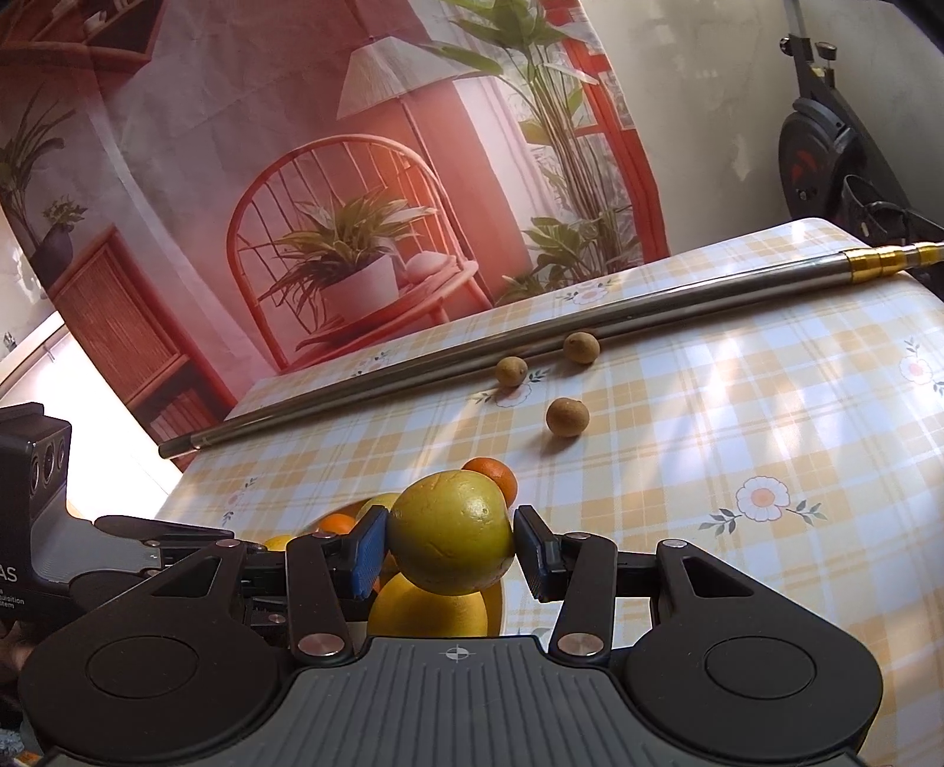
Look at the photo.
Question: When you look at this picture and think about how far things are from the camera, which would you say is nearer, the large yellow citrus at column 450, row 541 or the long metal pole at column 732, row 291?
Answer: The large yellow citrus is the nearer one.

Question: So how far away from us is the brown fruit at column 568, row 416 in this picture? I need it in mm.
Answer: 279 millimeters.

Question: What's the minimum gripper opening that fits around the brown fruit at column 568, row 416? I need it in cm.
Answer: About 2.9 centimeters across.

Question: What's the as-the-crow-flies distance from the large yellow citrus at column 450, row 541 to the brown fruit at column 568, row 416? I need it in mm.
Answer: Just about 183 millimeters.

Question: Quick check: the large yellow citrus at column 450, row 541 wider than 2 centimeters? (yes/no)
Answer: Yes.

